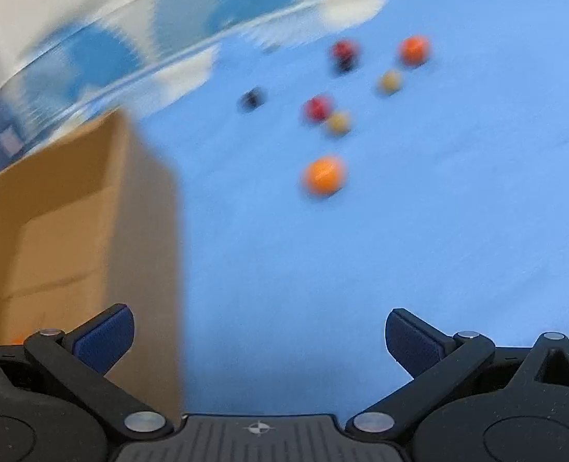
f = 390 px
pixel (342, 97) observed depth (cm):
47.1
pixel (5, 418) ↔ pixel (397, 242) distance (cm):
34.1
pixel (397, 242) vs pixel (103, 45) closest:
pixel (397, 242)
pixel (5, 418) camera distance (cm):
4.8
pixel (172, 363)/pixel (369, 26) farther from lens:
pixel (369, 26)
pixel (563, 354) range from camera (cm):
7.4
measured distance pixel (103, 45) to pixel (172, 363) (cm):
57.4
